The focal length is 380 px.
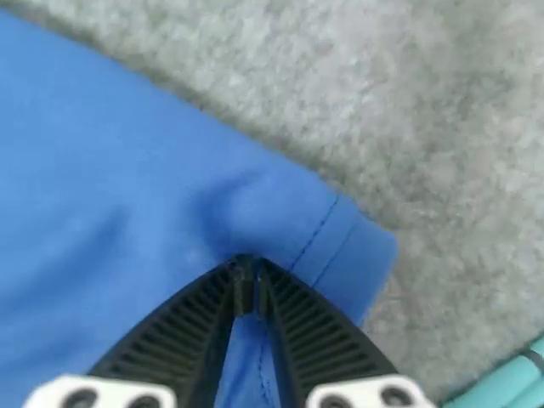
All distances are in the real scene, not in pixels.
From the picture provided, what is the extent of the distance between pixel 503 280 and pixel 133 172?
144 millimetres

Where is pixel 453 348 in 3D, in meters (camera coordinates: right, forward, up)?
(0.070, 0.155, -0.058)

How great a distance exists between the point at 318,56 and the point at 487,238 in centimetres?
9.4

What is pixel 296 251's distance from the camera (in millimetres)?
123

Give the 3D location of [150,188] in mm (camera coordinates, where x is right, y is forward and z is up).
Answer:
(-39, 114, 5)

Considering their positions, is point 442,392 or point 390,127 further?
point 442,392

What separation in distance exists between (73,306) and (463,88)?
0.147 metres

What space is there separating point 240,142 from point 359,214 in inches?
1.75

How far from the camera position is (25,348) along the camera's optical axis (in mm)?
117

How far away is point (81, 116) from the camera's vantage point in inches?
4.21

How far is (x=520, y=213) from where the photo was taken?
0.149m

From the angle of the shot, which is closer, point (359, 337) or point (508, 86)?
point (359, 337)

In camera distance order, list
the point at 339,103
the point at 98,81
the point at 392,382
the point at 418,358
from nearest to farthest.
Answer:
the point at 392,382 < the point at 98,81 < the point at 339,103 < the point at 418,358

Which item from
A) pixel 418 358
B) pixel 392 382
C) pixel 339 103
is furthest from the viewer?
pixel 418 358

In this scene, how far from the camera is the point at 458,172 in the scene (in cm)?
14.1

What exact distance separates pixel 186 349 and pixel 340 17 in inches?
4.20

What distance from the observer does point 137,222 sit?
0.379 feet

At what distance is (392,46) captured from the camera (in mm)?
127

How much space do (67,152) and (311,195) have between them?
7.2 centimetres

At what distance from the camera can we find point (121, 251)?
0.383ft

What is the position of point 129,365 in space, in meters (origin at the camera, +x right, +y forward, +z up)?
(-0.032, 0.082, -0.034)

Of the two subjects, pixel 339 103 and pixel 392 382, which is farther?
pixel 339 103

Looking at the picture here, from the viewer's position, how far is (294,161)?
127 millimetres
